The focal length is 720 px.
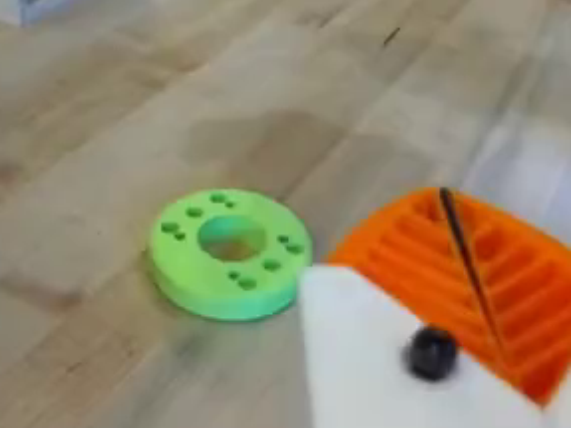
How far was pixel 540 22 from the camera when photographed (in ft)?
2.373

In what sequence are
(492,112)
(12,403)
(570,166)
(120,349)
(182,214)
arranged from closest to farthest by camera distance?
(12,403), (120,349), (182,214), (570,166), (492,112)

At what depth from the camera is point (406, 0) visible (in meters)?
0.724

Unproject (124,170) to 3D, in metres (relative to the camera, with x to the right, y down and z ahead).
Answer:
(-0.103, -0.028, 0.459)

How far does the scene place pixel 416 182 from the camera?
1.599 feet

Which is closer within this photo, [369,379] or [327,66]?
[369,379]

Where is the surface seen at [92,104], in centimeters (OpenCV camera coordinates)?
(-13.8, -7.8, 51.1)

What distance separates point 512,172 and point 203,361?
0.899ft

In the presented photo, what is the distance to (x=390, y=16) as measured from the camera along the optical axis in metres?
0.689

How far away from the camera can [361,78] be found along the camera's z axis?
591 mm

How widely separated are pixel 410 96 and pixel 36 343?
354mm

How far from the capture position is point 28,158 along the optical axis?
45.6 cm

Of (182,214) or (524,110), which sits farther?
(524,110)

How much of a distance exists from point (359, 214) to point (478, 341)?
33.5 cm

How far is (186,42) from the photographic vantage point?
59.9cm

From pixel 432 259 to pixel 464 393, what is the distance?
0.037 meters

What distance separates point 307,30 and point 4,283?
0.375 metres

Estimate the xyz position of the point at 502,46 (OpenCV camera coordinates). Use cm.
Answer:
(19.9, -15.4, 66.7)

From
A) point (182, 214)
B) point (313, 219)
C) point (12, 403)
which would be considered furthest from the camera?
point (313, 219)

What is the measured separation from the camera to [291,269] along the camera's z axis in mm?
382

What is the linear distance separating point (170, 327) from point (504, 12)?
1.732 feet

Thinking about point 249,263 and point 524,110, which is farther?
point 524,110

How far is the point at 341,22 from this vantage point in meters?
0.667
